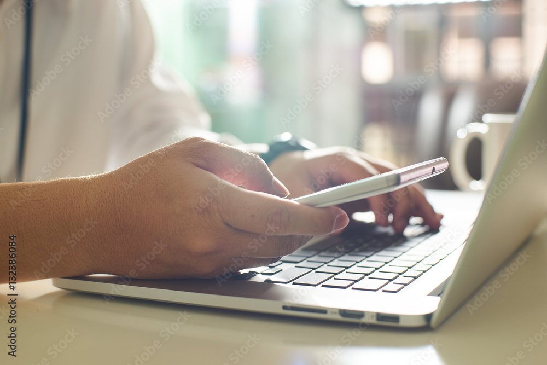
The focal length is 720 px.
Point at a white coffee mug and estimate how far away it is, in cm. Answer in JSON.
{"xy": [489, 149], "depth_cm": 80.1}
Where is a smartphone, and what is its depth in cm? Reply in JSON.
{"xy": [375, 184], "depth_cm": 39.8}
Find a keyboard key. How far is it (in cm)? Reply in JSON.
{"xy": [287, 275], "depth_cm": 46.9}
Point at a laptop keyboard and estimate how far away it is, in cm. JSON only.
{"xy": [363, 259], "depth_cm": 51.2}
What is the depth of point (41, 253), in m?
0.474
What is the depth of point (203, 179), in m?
0.439
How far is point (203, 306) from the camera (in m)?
0.439
